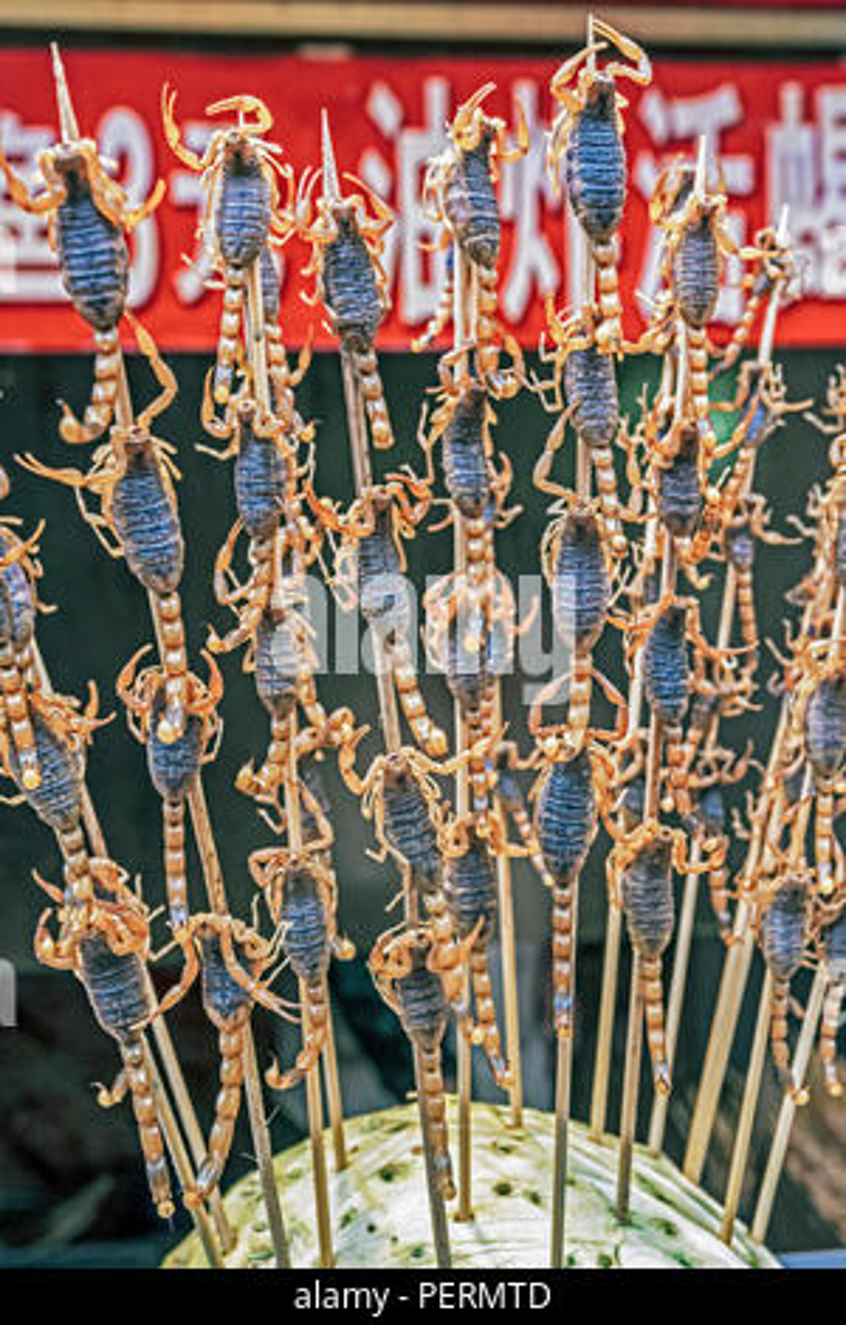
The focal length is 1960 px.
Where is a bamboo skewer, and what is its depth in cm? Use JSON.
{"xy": [568, 1047], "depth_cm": 34.4}
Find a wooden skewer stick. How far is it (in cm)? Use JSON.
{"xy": [382, 697], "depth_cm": 33.8}
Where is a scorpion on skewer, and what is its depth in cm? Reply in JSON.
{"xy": [139, 522], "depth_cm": 30.2}
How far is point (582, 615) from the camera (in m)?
0.320
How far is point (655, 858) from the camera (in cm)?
33.8
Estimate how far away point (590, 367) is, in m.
0.317
